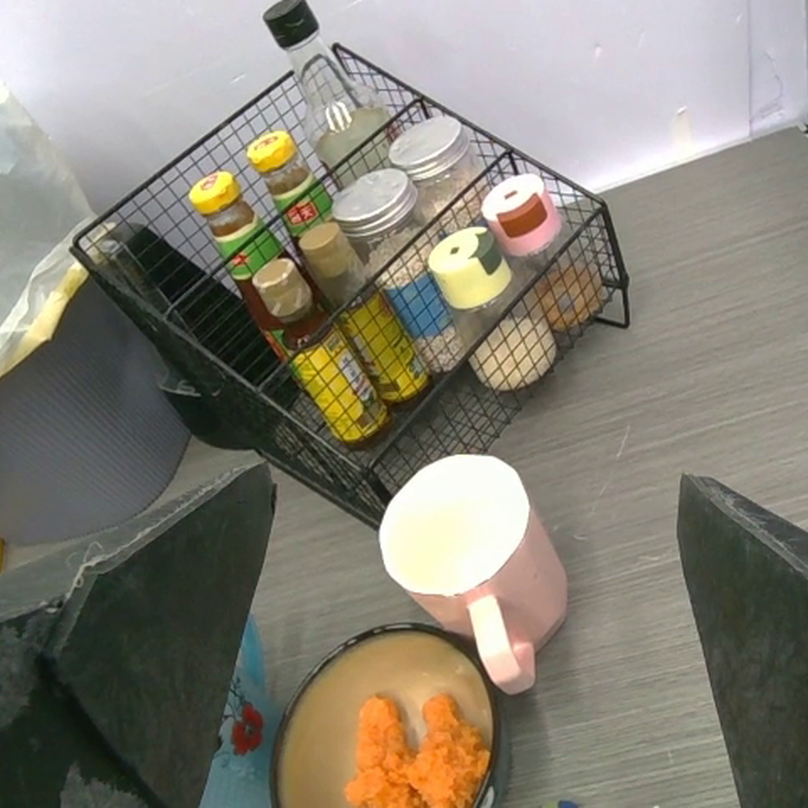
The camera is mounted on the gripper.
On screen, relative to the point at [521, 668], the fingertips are higher.
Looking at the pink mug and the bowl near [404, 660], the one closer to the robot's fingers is the pink mug.
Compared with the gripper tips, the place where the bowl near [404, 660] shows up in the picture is lower.
